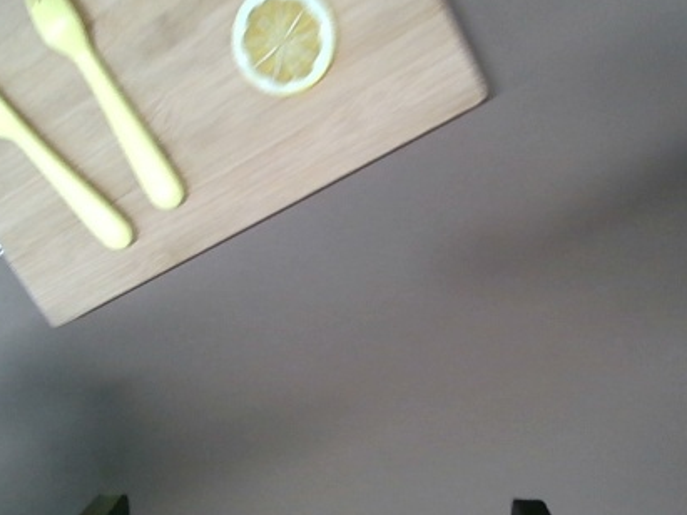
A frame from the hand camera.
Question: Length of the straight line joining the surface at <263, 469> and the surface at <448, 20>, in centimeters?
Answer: 33.2 centimeters.

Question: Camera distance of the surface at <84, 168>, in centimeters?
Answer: 41.8 centimeters.

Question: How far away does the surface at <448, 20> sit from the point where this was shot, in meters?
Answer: 0.348 meters.

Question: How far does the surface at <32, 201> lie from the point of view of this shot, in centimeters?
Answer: 43.4 centimeters.

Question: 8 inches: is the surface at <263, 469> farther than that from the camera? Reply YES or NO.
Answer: YES.

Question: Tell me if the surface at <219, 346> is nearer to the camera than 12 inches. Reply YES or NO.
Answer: NO.

